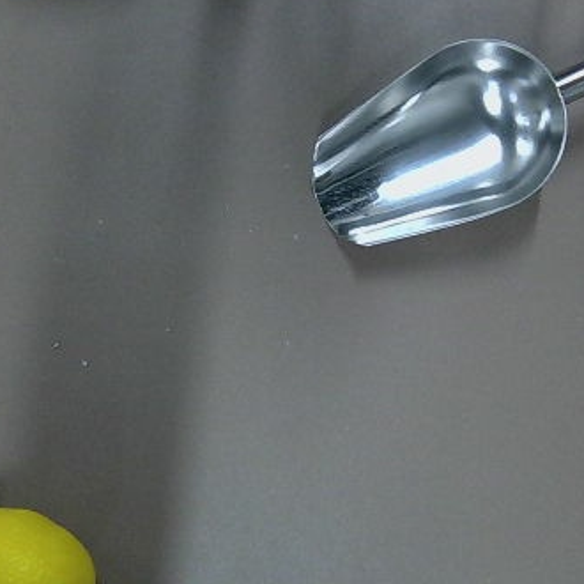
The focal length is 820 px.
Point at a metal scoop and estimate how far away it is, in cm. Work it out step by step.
Pixel: (445, 142)
Opposite edges: (480, 39), (549, 177)
Span in pixels = √((549 - 480)² + (177 - 39)²) = 154 px
Actual span ≈ 8.7 cm
Depth = focal length × actual span / span in pixels = 820 × 8.7 / 154 = 46.3 cm
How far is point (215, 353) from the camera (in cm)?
48.4
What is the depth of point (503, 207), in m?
0.463
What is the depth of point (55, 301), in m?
0.480
